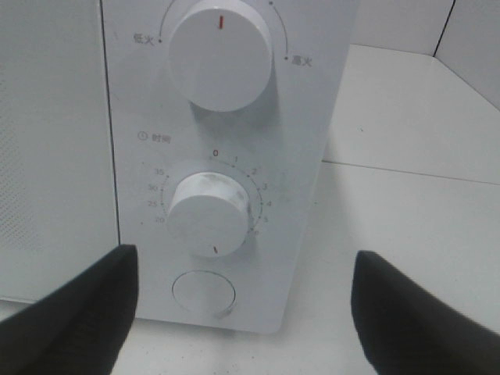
The lateral correction needed for the round button at (203, 293) is to the left.
The lateral correction needed for the timer dial at (209, 216) is to the left.
The gap from the gripper tips to the power dial at (220, 54) is around 75 mm.
Pointing the TCP at the round button at (203, 293) means moving it in the image down.
From the viewpoint of this photo, the timer dial at (209, 216) is 171 mm away.
From the viewpoint of this photo, the round button at (203, 293) is 220 mm away.
